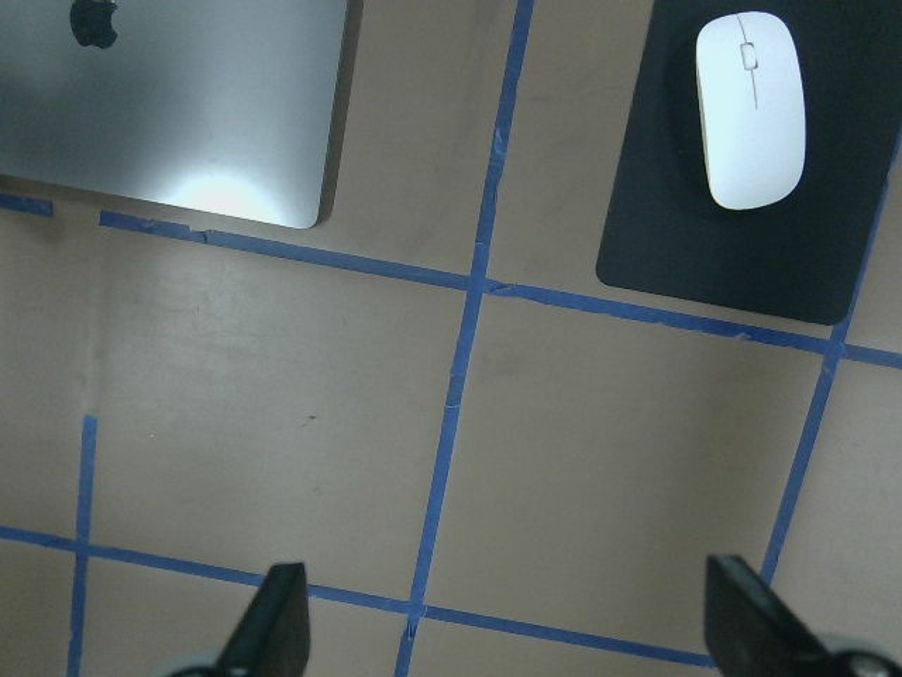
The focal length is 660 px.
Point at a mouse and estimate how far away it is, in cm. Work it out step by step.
Position in the image: (747, 59)
Edges: (699, 115), (803, 104)
Size in pixels = √((803 − 699)² + (115 − 104)²) = 105 px
True size ≈ 6.0 cm
Distance from the camera = focal length × true size ÷ size in pixels = 660 × 6.0 ÷ 105 = 37.7 cm
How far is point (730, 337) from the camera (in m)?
0.428
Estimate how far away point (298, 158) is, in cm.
41.0
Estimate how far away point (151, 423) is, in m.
0.454
